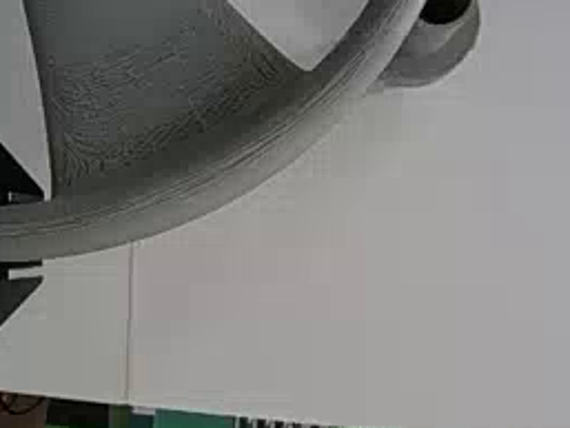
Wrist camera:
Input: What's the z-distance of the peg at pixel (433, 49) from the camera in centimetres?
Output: ~27.1 centimeters
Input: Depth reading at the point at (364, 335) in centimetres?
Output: ~38.0 centimeters
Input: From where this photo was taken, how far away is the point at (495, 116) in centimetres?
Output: ~37.5 centimeters
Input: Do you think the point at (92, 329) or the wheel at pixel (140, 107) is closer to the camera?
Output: the wheel at pixel (140, 107)
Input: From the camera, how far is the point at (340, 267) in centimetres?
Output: ~37.9 centimeters
